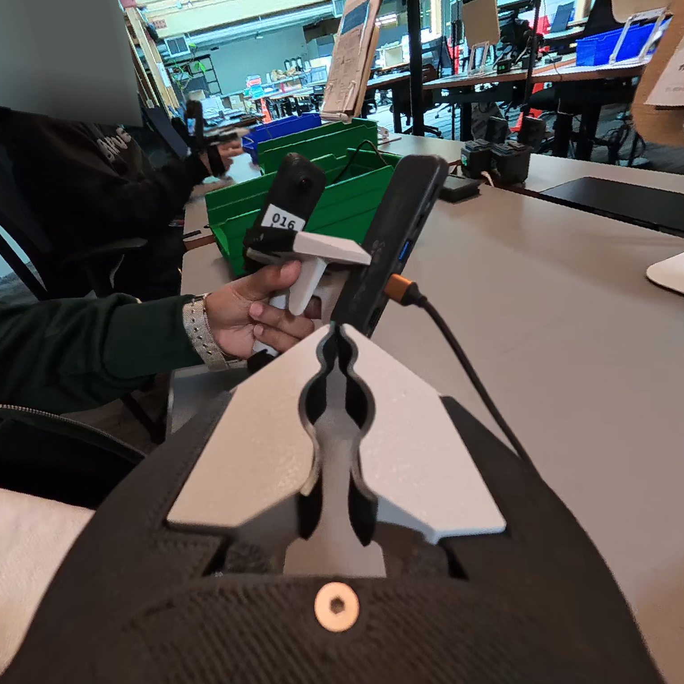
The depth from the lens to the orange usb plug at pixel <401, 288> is 8.2 inches.
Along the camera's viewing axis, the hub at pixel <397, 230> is 8.6 inches out.
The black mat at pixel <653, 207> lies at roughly 19.2 inches from the camera.
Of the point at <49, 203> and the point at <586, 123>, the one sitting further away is the point at <586, 123>.
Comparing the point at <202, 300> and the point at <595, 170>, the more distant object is the point at <595, 170>.
